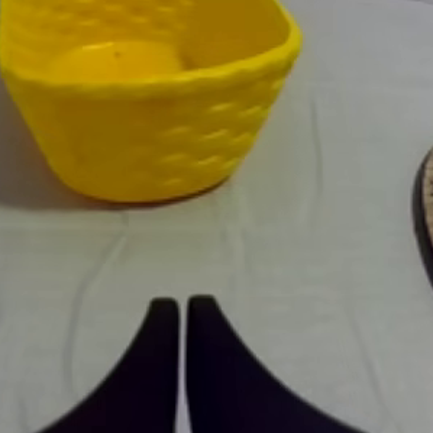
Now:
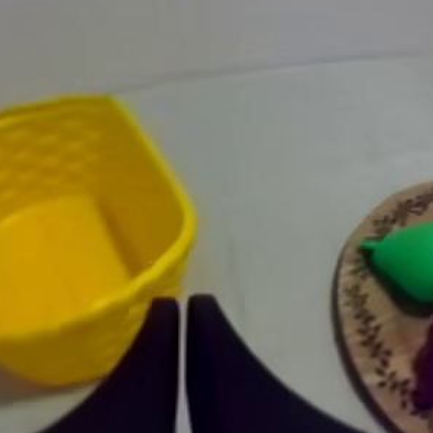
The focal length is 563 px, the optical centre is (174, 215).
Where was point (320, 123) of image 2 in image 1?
[415, 47]
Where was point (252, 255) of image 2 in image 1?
[335, 134]
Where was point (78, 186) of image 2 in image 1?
[165, 32]
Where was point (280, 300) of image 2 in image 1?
[360, 179]
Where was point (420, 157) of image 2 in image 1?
out of view
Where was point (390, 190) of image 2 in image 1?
out of view
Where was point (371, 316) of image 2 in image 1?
out of view
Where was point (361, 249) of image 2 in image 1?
out of view
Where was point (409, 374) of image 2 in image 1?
out of view
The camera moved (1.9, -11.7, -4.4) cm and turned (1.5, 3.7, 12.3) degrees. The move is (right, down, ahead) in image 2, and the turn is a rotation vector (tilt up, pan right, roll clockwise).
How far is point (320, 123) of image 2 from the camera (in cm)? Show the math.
Match in image 1: (415, 47)
Lens distortion: too large to triangulate
Depth: about 63.7 cm
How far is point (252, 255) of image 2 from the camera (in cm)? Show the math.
Match in image 1: (335, 134)
Lens distortion: too large to triangulate
Depth: about 50.9 cm
